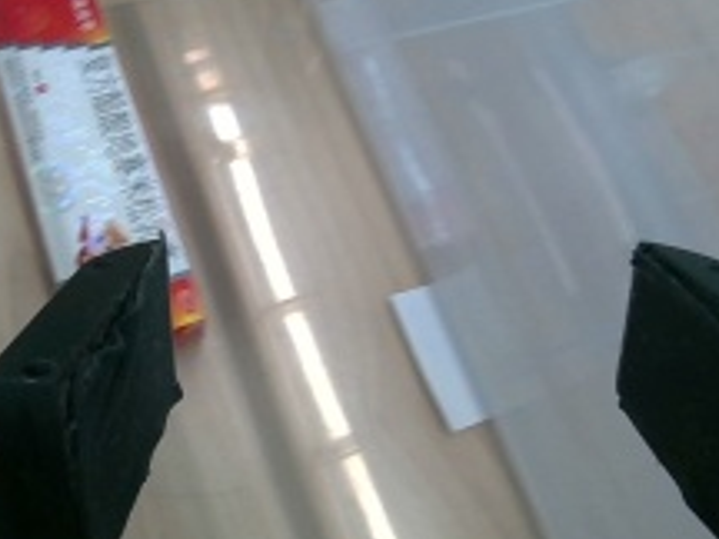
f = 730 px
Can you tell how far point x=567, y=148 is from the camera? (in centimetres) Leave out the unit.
30.5
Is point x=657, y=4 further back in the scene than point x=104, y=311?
yes
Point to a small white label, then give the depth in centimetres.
x=447, y=357, 26.4 centimeters
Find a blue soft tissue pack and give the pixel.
blue soft tissue pack not visible
